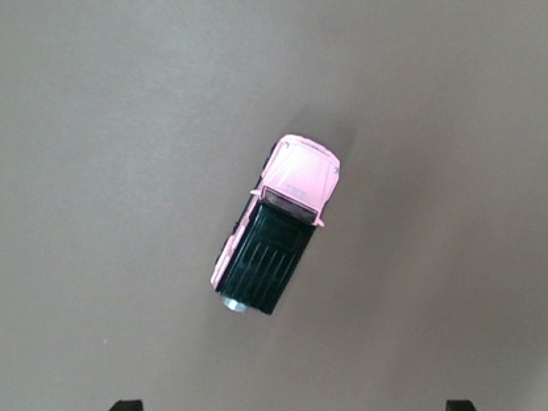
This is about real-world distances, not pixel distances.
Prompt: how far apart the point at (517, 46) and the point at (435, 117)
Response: The distance is about 8.5 centimeters.

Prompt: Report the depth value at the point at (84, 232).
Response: 38.9 centimeters or so.

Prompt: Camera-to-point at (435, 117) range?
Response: Estimated at 38.8 centimeters.

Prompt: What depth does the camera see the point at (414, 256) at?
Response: 40.3 centimeters or so.

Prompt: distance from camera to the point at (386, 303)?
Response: Looks like 40.7 centimeters.

